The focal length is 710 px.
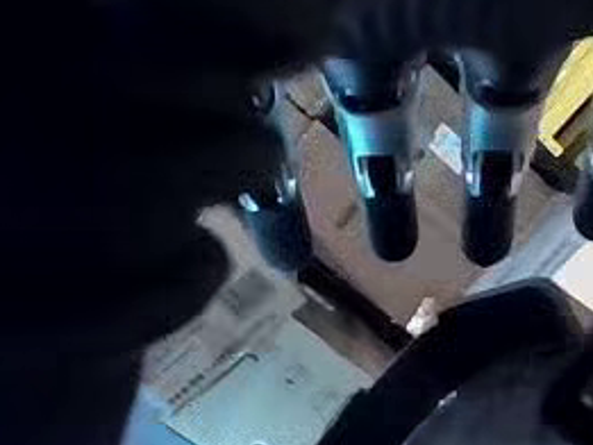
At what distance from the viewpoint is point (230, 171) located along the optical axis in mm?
69

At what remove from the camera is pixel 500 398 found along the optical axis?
0.188m

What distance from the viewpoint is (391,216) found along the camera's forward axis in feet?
0.628

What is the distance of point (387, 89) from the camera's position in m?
0.144

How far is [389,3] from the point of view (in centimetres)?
8.2

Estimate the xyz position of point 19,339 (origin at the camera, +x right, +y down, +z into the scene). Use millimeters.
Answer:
(-22, 9, 59)

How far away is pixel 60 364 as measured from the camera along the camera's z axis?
0.203 ft

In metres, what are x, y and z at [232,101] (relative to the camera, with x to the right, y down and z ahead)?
(-0.005, -0.010, 0.066)

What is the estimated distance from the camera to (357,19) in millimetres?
83

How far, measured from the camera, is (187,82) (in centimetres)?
6.2

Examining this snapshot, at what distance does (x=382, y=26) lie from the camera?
0.295 ft
